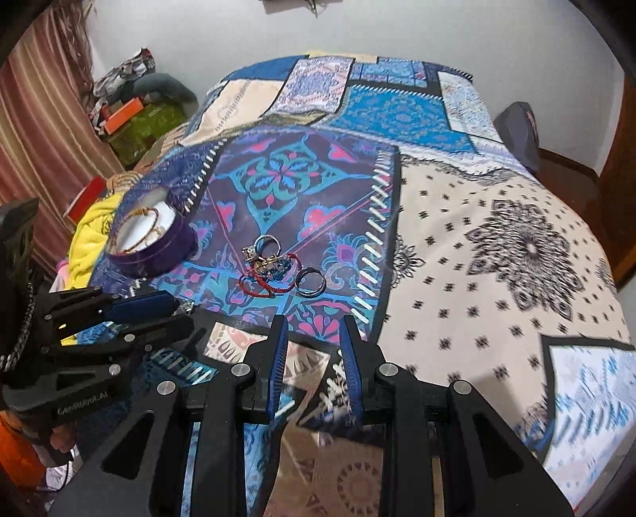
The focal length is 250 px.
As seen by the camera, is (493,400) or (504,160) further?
(504,160)

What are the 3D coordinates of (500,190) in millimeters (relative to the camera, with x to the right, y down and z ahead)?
(157, -60, 151)

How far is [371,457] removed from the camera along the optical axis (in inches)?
3.26

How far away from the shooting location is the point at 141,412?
5.0cm

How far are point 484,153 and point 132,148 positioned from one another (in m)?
1.862

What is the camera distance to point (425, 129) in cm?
36.3

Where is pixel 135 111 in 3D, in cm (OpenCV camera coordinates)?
(-109.2, -94.4, 101.9)

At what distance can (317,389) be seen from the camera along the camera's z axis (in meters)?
0.132

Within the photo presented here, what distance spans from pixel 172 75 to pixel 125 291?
1840mm

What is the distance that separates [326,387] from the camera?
130 mm

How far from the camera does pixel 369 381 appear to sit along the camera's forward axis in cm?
7.4

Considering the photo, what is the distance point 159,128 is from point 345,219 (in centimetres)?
172.1

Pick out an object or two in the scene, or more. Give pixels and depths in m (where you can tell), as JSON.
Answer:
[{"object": "purple heart-shaped tin", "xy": [167, 255], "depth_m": 0.193}, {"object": "bedspread", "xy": [497, 247], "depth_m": 0.122}, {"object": "dark ring", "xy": [310, 282]}]

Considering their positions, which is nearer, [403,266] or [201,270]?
[403,266]

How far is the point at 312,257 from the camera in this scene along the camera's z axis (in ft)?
0.615

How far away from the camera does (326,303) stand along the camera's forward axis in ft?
0.554

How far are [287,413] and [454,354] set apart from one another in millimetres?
98
